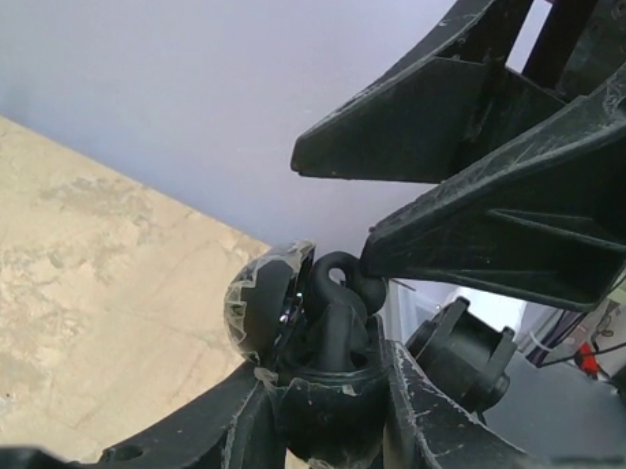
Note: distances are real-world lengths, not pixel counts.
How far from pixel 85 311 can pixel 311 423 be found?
41.7 cm

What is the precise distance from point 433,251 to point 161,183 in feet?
2.107

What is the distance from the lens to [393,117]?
0.189 m

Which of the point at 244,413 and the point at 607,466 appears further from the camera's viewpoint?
the point at 244,413

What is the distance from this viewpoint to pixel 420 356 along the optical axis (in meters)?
0.431

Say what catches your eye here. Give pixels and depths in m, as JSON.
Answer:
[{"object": "open black charging case", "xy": [321, 409], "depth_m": 0.102}]

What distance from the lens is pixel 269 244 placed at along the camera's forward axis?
76.1 centimetres

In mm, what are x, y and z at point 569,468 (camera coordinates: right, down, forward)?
(16, 15, 31)

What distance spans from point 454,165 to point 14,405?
33.7cm

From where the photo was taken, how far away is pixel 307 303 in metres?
0.118

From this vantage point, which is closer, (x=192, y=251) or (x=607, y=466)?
(x=607, y=466)

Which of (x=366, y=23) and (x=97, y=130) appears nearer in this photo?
(x=366, y=23)

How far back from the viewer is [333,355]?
10.9 cm

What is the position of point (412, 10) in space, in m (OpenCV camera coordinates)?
(0.115, -0.257, 0.613)

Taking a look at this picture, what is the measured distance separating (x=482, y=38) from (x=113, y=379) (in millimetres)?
371

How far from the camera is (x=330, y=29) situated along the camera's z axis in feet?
2.078

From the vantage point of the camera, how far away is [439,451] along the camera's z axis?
70 mm

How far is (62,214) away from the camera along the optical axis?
0.568 m
